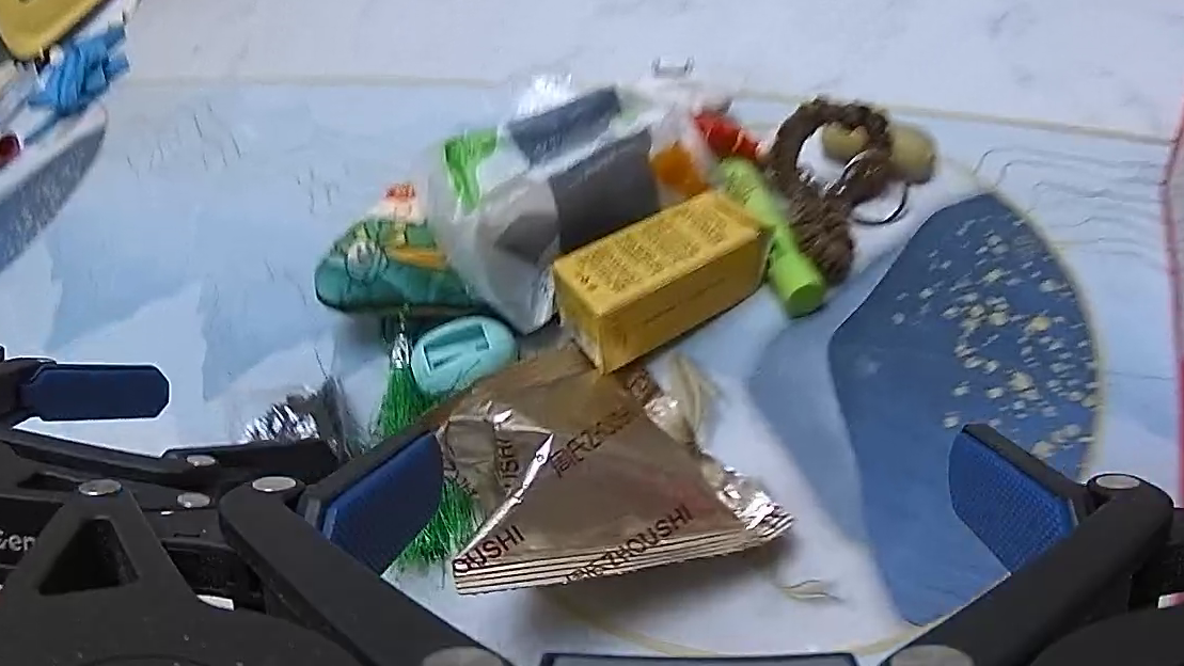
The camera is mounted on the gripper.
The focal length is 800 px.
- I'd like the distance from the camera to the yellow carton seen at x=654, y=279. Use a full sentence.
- In this image, the depth of the yellow carton seen at x=654, y=279 is roughly 272 mm.
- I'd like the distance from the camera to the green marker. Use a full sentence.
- In this image, the depth of the green marker is roughly 292 mm.
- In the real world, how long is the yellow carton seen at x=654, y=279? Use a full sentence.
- The estimated length of the yellow carton seen at x=654, y=279 is 79 mm.
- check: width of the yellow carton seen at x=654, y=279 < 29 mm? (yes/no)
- No
